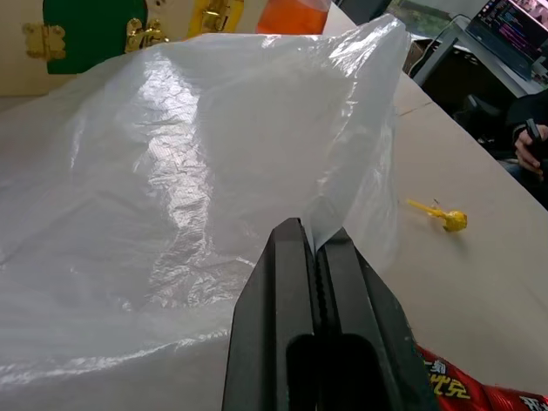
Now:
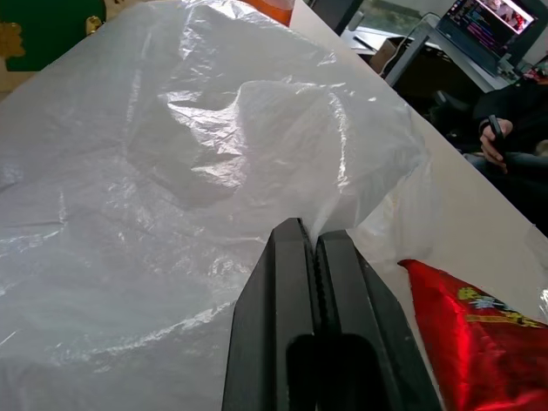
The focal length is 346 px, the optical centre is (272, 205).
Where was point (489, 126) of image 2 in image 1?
[525, 130]
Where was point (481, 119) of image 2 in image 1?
[515, 125]
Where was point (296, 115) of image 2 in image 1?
[375, 122]
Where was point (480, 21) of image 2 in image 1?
[513, 23]
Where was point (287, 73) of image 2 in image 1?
[359, 75]
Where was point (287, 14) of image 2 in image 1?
[323, 16]
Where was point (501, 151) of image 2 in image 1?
[538, 158]
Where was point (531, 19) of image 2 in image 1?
out of view
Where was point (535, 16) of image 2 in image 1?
out of view
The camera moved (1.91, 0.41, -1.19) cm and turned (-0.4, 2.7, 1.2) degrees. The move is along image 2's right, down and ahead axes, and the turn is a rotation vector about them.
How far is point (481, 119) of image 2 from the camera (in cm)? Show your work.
In image 1: (515, 125)
Lens distortion: small
Corrected for the turn = (515, 125) rotated by (0.4, -2.7, -1.2) degrees = (490, 120)
Parallax in x = 490 - 481 = 9 px, too small to triangulate
Estimated depth ≈ 98.3 cm
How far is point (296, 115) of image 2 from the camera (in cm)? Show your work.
In image 1: (375, 122)
Lens distortion: small
Corrected for the turn = (375, 122) rotated by (0.4, -2.7, -1.2) degrees = (356, 119)
Parallax in x = 356 - 296 = 60 px
Pixels from centre = 356 - 272 = 84 px
Depth = (focal length * move right - pixels from centre * move ahead) / parallax = (346 * 1.91 - 84 * (-1.19)) / 60 = (660.86 - (-99.96)) / 60 = 760.82 / 60 = 12.7 cm
